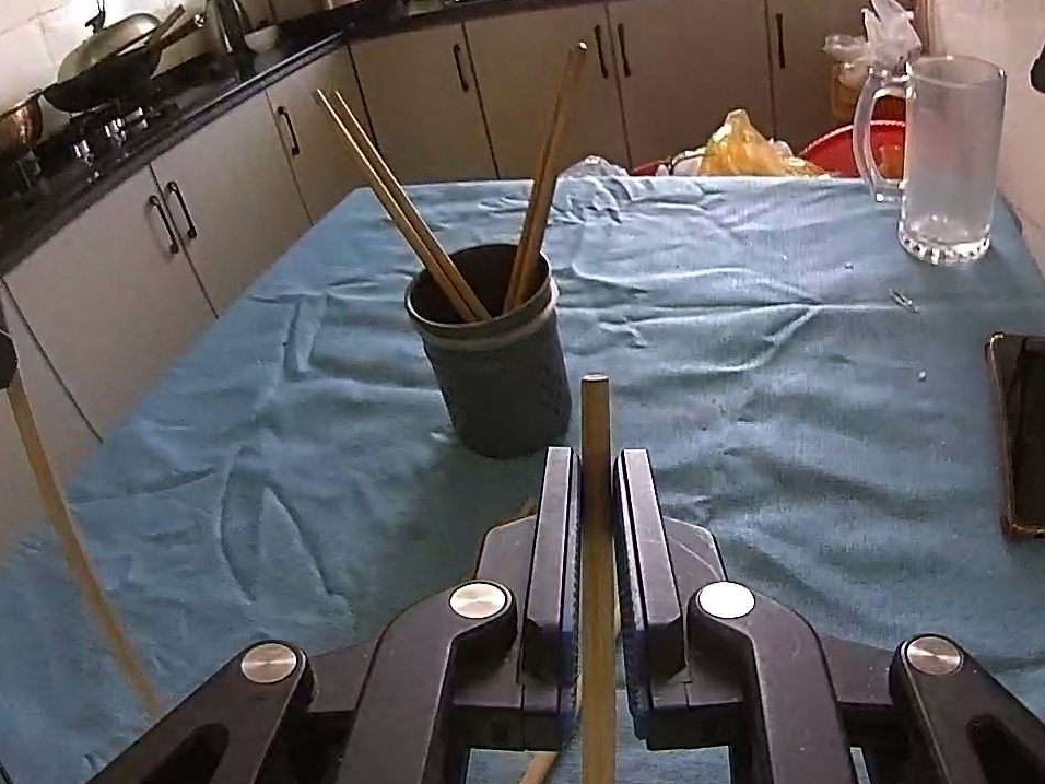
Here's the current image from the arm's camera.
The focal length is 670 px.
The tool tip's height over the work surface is 18 cm.
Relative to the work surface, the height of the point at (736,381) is 0 cm.
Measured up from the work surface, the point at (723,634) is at 21 cm.
